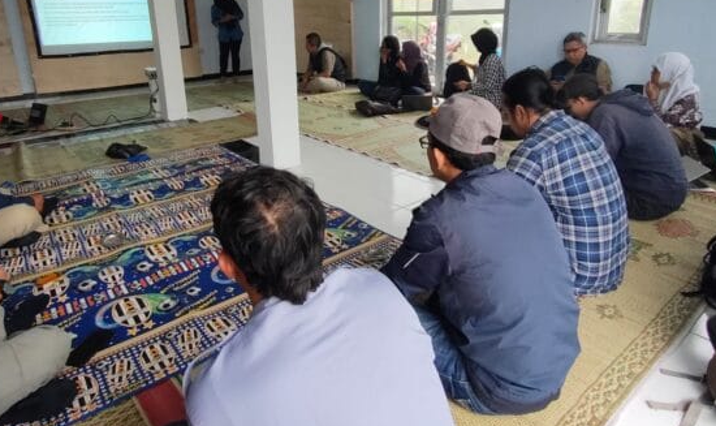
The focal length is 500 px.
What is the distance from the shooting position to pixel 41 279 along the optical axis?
2.18 m

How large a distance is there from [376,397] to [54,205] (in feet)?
9.42

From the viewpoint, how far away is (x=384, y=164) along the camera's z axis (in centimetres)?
379

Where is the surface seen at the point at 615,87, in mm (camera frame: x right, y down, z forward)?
(2495, -1215, 5007)

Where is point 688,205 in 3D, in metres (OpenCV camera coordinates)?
(1.92, -0.04, 3.01)

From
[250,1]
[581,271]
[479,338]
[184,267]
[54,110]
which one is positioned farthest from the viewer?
[54,110]

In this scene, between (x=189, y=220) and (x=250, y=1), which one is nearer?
(x=189, y=220)

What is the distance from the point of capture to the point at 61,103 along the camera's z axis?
6.58m

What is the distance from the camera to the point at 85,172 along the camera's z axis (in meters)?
3.62

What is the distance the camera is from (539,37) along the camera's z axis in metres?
5.51

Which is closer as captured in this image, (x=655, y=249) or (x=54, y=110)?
(x=655, y=249)

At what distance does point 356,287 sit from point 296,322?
0.39 feet

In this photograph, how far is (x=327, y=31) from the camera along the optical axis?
8.08 m

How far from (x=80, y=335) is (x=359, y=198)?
1.78m

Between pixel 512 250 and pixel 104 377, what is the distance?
1351mm

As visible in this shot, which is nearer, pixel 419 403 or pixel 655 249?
pixel 419 403

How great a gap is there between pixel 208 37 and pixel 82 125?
3.75m

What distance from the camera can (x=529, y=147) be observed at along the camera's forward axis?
175cm

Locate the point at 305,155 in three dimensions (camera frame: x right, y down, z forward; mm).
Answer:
(-435, -468, 4086)

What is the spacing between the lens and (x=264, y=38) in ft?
11.2

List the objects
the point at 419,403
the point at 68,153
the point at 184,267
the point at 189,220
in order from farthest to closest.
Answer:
the point at 68,153 → the point at 189,220 → the point at 184,267 → the point at 419,403

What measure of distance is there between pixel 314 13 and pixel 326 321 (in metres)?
8.25

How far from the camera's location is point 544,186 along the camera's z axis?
177 centimetres
